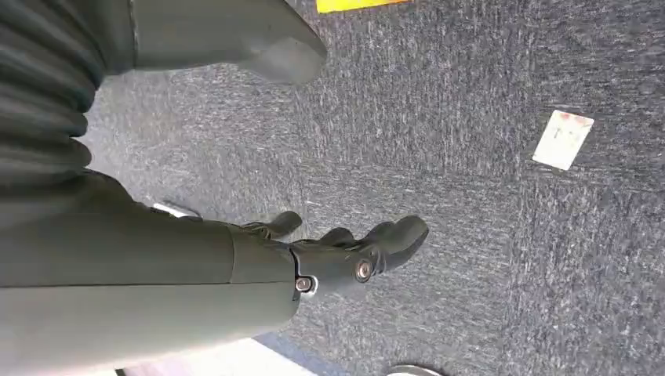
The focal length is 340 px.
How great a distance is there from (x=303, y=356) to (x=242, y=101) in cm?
95.7

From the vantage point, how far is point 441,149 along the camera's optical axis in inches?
26.63

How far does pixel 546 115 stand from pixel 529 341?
478 mm

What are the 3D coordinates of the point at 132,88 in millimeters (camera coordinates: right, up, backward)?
(-794, 402, -1330)

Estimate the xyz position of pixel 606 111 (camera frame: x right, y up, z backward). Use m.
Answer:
(0.410, 0.118, -0.503)

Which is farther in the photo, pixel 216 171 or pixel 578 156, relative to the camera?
pixel 216 171

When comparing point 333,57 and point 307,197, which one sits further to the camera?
point 307,197

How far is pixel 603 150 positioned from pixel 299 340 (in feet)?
3.65

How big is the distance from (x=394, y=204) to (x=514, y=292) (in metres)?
0.31

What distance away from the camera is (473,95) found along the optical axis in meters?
0.60

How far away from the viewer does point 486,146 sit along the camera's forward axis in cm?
62.3

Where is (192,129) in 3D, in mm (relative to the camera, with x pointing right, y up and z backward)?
(-485, 210, -1168)

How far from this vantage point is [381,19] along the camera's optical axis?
0.65m

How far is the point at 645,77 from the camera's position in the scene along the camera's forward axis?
1.530ft

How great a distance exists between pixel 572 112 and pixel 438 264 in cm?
40.8

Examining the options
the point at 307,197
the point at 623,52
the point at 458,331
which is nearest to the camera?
the point at 623,52

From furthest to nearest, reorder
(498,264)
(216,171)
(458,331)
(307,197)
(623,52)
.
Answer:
(216,171) > (307,197) > (458,331) > (498,264) > (623,52)

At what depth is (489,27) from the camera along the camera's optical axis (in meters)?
0.55

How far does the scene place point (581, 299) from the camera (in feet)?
2.04

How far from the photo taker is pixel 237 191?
1139 millimetres

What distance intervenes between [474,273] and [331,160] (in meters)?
0.42

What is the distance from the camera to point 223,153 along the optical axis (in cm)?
111.1

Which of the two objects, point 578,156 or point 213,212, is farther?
point 213,212
